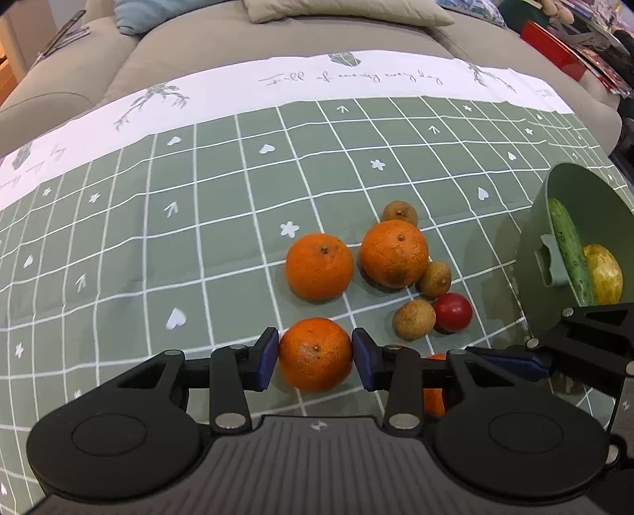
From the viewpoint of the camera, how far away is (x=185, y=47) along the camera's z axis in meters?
0.41

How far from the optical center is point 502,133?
315mm

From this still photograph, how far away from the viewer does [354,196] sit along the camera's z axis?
0.24m

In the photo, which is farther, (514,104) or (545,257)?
(514,104)

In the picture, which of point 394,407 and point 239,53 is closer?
point 394,407

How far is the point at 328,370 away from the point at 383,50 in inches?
20.37

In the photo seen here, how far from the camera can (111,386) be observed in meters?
0.06

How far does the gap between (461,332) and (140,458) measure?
0.21 meters

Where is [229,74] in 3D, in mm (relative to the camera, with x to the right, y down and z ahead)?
(-128, -273, 346)

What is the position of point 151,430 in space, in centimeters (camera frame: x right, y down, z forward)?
(-3.7, 3.7, 5.0)

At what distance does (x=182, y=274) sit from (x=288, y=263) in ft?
0.28

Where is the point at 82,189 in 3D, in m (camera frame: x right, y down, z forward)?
(-0.262, -0.083, 0.243)

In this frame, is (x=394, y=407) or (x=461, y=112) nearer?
(x=394, y=407)

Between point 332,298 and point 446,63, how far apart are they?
49.7cm

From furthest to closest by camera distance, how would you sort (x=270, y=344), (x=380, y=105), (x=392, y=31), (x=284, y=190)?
(x=392, y=31)
(x=380, y=105)
(x=284, y=190)
(x=270, y=344)

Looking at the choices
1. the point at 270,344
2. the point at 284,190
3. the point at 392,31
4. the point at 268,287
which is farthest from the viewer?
the point at 392,31

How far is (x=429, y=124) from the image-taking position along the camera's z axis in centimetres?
30.4

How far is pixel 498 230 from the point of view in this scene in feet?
0.78

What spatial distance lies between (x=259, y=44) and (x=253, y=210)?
37.3 centimetres

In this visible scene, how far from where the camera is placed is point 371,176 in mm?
256

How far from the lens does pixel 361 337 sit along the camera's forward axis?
5.22 inches

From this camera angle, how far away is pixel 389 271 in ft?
0.60

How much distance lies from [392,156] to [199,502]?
29.3 centimetres
